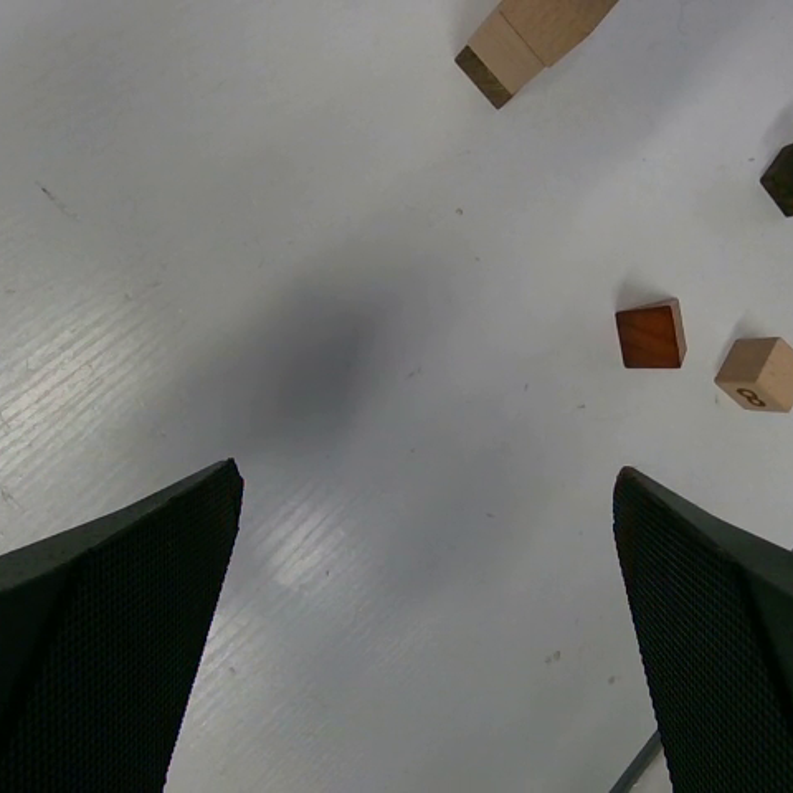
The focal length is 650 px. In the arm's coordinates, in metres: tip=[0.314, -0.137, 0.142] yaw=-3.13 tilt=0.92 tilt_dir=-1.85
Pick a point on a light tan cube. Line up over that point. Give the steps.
Light tan cube: pixel (765, 372)
Where the gripper would land: (322, 437)
Offset right in the picture ~ 0.223 m
Offset up in the picture ~ 0.031 m
Picture right, in the arm's axes = (cos(yaw), sin(yaw)) = (cos(-3.13), sin(-3.13)) = (-1.000, -0.012)
Picture up, in the arm's axes = (-sin(yaw), cos(yaw)) = (0.012, -1.000)
Move = offset right * picture right + offset up * picture up = 0.223 * (-1.000, -0.012) + 0.031 * (0.012, -1.000) = (-0.223, -0.034) m
Goal = tip + move = (0.314, -0.137) + (-0.223, -0.034) = (0.091, -0.171) m
Distance to move = sqrt((-0.223)**2 + (-0.034)**2) = 0.226 m
Already lined up (within 0.02 m)? 0.226 >= 0.02, so no
